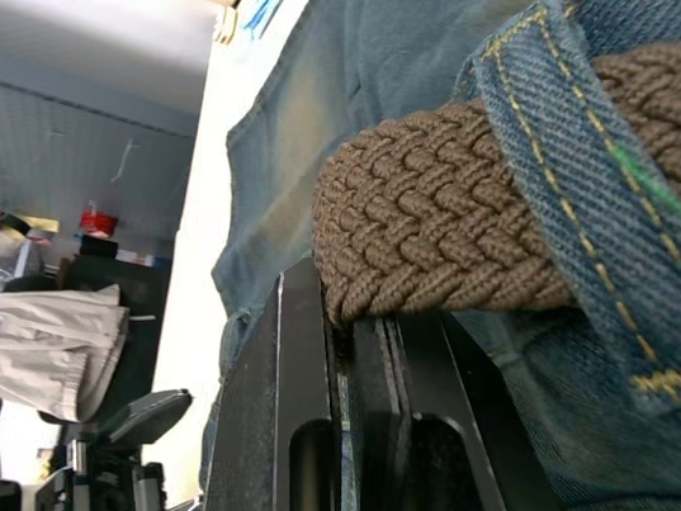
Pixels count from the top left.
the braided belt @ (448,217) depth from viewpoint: 7 centimeters
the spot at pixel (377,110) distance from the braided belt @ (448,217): 20 centimeters
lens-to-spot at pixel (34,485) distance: 26 centimeters
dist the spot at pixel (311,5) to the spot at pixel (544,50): 39 centimeters
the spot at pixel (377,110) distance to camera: 25 centimeters
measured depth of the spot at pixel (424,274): 7 centimeters
